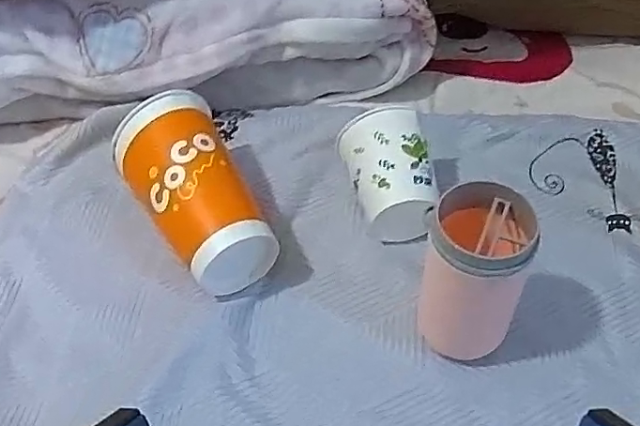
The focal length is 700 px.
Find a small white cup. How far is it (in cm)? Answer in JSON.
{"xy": [388, 175], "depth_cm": 47.6}
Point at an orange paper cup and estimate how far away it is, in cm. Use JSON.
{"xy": [196, 205], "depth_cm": 44.3}
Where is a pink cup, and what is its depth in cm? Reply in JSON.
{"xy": [473, 283], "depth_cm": 37.4}
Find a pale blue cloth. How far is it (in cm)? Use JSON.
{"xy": [255, 407], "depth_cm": 42.1}
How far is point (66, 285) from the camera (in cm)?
47.3
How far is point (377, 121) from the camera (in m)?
0.49
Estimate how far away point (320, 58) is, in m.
0.58
